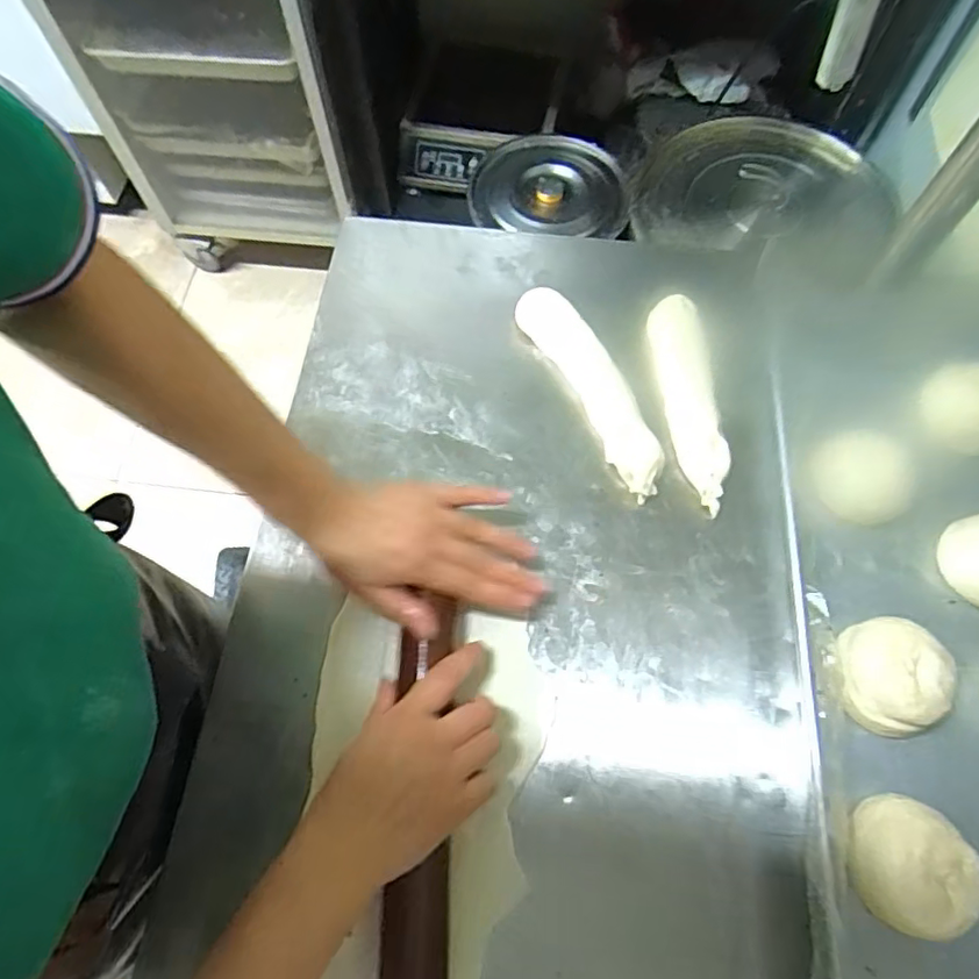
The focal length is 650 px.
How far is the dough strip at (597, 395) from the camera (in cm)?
55.1
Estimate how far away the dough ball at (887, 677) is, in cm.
44.2
